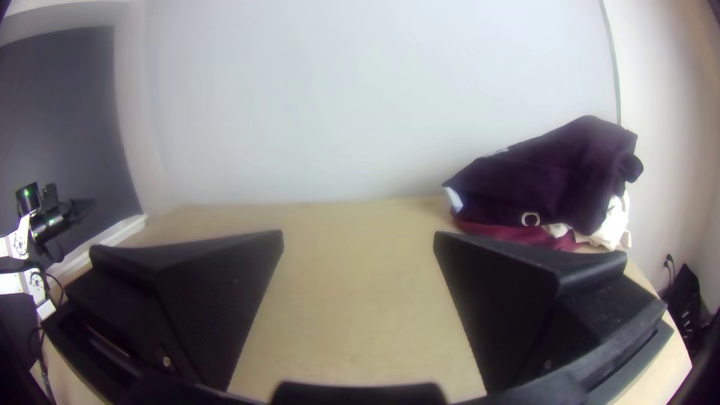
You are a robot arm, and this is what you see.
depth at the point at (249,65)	28.2 in.
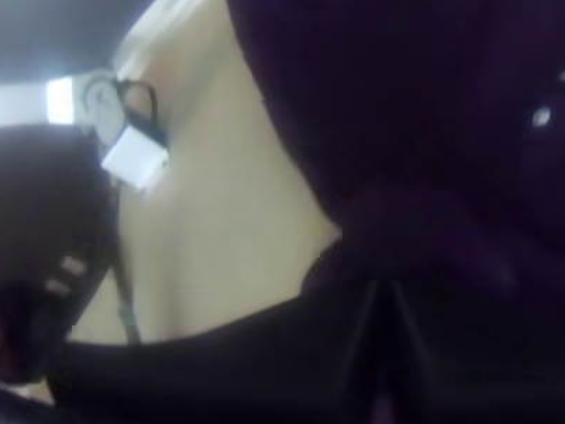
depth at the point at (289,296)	12.2 in.
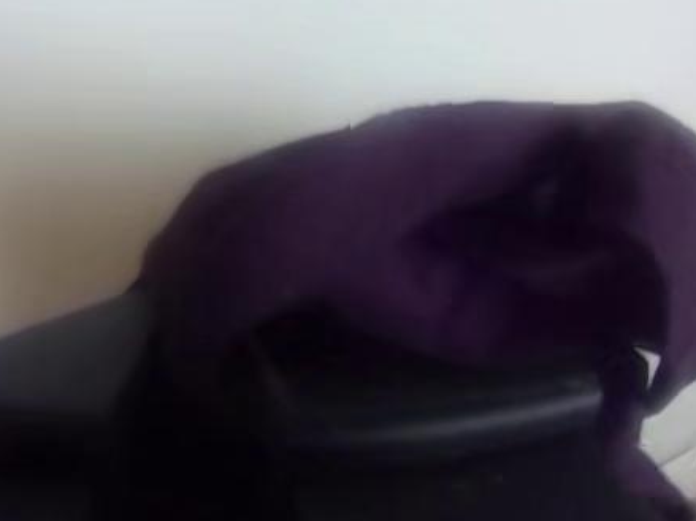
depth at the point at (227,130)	10.8 in.
